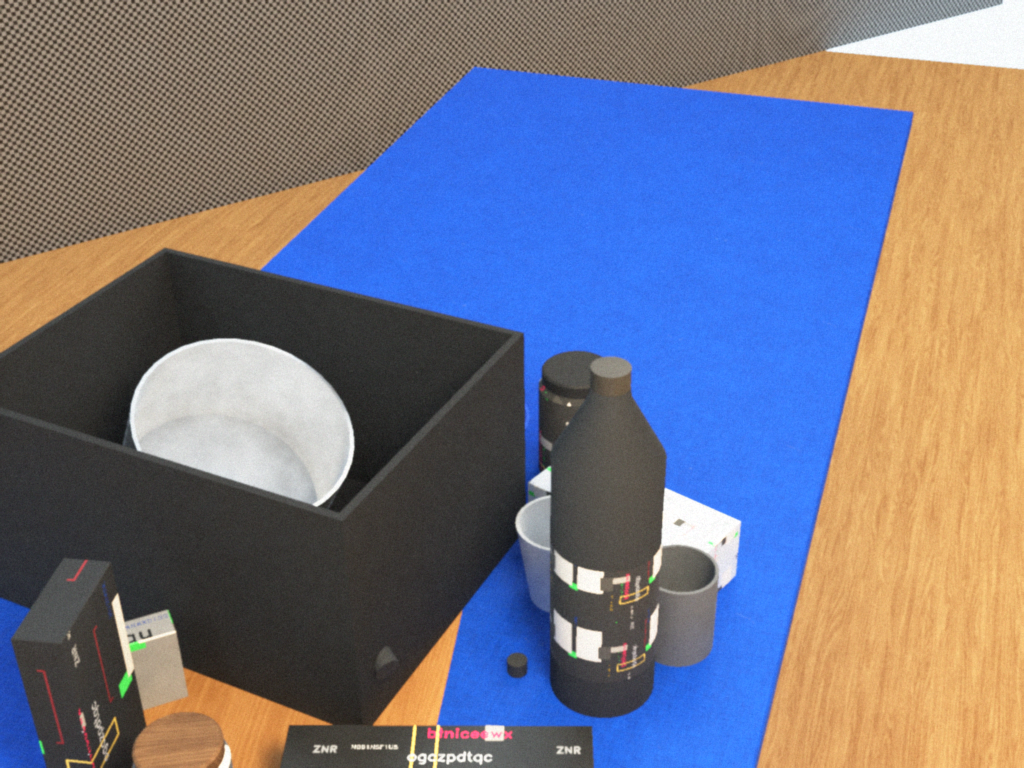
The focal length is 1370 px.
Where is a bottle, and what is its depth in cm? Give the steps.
Position in the image: (605, 549)
Edge pixels: (550, 536), (661, 536)
Apparent span = 661 - 550 = 111 px
Actual span ≈ 8.5 cm
Distance = focal length * actual span / apparent span = 1370 * 8.5 / 111 = 104.9 cm
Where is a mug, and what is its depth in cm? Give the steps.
Position in the image: (686, 610)
Edge pixels: (684, 666), (691, 546)
Apparent span = sqrt((691 - 684)^2 + (666 - 546)^2) = 120 px
Actual span ≈ 10.2 cm
Distance = focal length * actual span / apparent span = 1370 * 10.2 / 120 = 116.4 cm
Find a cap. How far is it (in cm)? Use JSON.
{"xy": [517, 665], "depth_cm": 115.7}
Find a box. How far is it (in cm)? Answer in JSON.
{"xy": [80, 670], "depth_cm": 97.7}
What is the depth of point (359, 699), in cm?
108.6
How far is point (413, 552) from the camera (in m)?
1.112
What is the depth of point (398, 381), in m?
1.305
